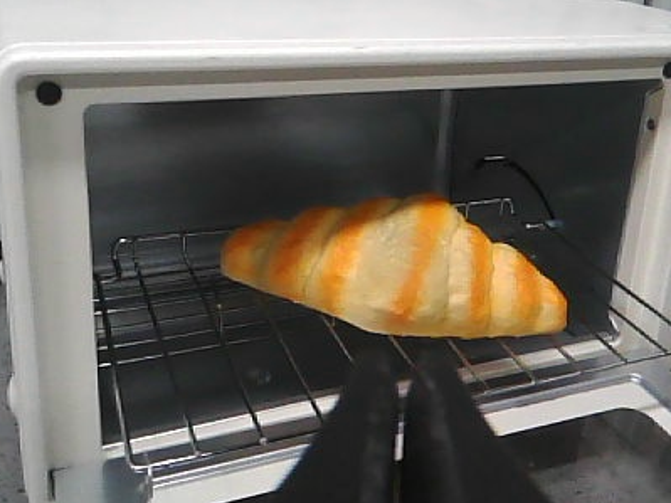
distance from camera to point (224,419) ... 37.5 cm.
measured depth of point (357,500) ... 7.8 cm.
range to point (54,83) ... 27.2 cm.
